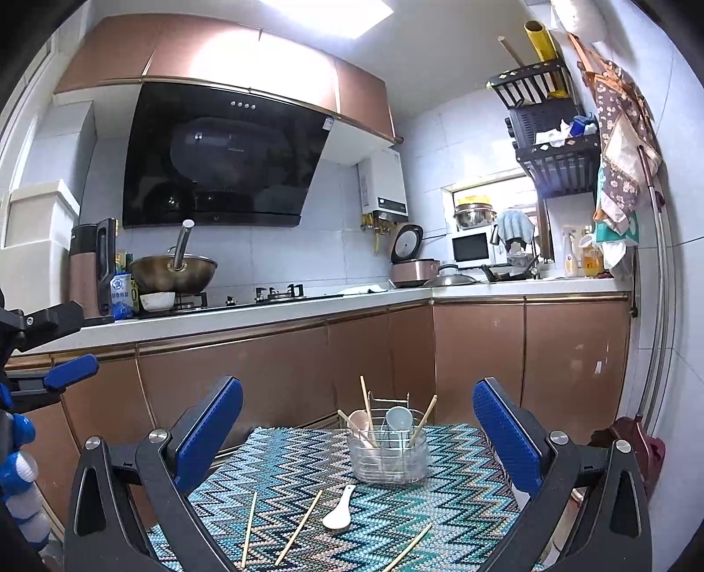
closer one? the holder near [387, 457] / the point at [395, 373]
Use a full sentence. Answer: Of the holder near [387, 457] and the point at [395, 373], the camera is closer to the holder near [387, 457].
Compute the depth of the point at [563, 279] in camera coordinates. Use a full sentence. Answer: Looking through the camera, the point at [563, 279] is about 85.7 centimeters away.
How far is the point at [336, 478] from where the picture was taken? Use a full sentence. Answer: The point at [336, 478] is at a depth of 45.7 centimeters.
Depth to the point at [419, 314], please. Use a full sentence. Answer: The photo places the point at [419, 314] at a depth of 117.9 centimeters.
Which one's nearer, the point at [435, 358] or the point at [310, 516]? Use a full sentence. Answer: Of the two, the point at [435, 358] and the point at [310, 516], the one nearest the camera is the point at [310, 516].
Range to the point at [229, 192]? Use a full sentence. Answer: The estimated depth of the point at [229, 192] from the camera is 99.3 centimeters.
Can you measure the point at [336, 478] to the holder near [387, 457]? Use a full sentence. Answer: A string stretched from the point at [336, 478] to the holder near [387, 457] would measure 12.9 centimeters.
